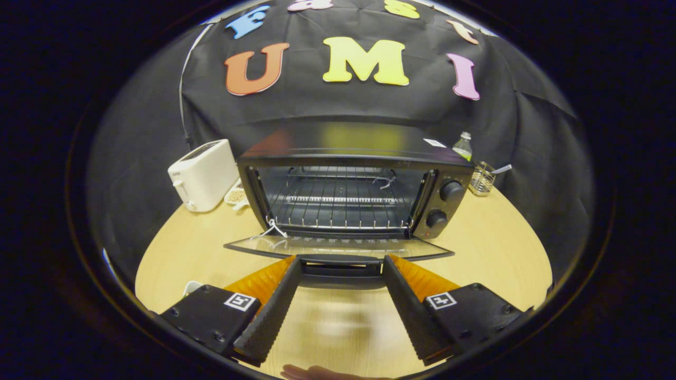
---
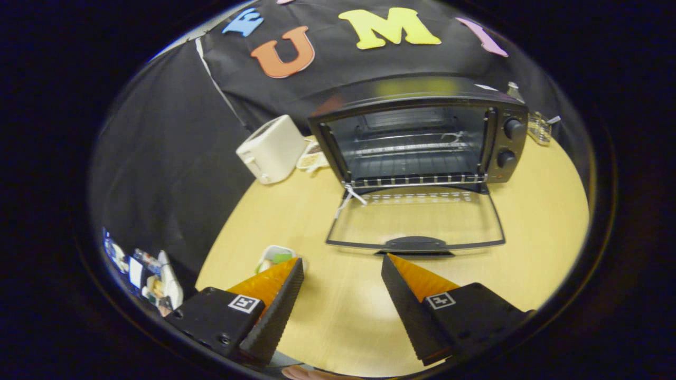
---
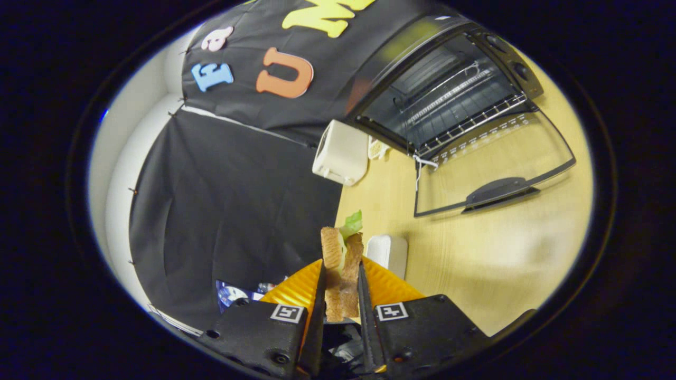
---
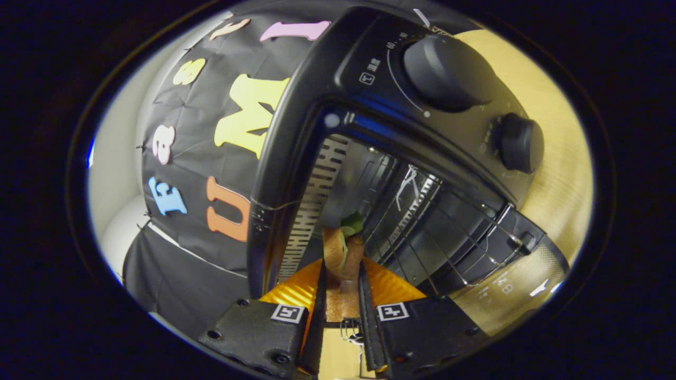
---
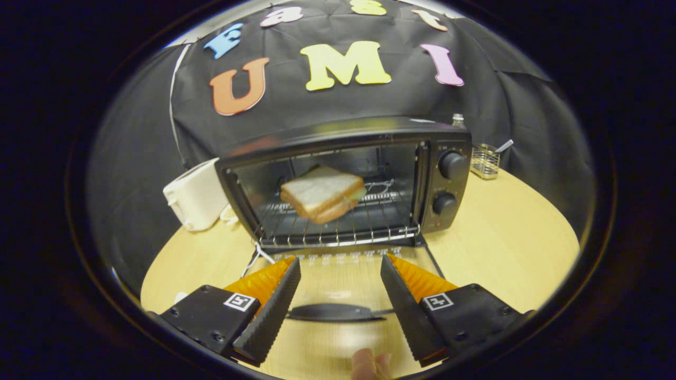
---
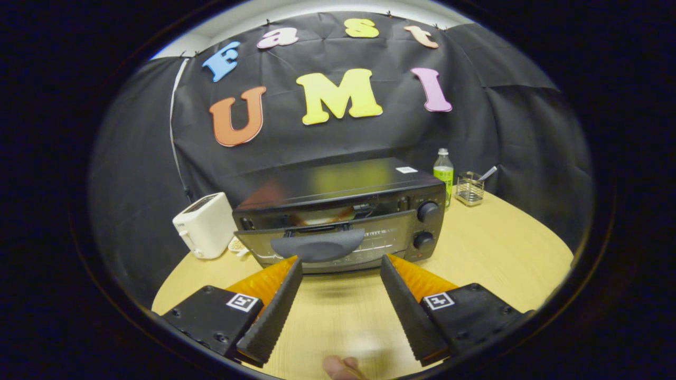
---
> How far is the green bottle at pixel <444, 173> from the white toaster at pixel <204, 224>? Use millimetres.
710
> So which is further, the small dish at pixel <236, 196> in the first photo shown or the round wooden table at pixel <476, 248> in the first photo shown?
small dish
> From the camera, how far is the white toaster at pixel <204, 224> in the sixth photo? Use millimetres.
368
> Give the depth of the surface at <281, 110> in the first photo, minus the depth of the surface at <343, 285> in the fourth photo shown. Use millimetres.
512
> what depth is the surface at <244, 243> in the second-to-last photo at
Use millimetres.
320
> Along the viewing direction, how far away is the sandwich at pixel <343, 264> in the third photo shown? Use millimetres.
120
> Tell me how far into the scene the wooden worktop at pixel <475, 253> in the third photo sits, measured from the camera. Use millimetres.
174
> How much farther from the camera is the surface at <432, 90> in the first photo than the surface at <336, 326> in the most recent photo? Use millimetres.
362
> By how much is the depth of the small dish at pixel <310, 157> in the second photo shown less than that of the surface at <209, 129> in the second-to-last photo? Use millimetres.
84
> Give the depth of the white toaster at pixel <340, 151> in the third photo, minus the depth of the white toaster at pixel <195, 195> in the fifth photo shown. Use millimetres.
183
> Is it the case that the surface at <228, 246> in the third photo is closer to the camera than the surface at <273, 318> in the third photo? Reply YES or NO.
NO.
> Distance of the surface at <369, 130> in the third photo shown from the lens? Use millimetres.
267
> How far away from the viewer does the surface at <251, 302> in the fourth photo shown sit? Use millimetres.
61
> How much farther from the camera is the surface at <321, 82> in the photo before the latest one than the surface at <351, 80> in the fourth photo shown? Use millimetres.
525
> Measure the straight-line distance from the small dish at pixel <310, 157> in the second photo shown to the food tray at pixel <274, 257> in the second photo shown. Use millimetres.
376
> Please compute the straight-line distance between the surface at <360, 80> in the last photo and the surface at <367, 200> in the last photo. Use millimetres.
827
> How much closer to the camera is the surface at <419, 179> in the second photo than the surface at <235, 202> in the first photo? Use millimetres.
114
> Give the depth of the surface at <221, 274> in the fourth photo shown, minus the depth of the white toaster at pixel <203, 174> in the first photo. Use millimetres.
476
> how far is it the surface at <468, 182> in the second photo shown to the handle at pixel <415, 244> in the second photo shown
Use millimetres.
163
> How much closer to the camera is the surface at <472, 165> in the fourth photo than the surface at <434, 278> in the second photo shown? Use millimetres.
31
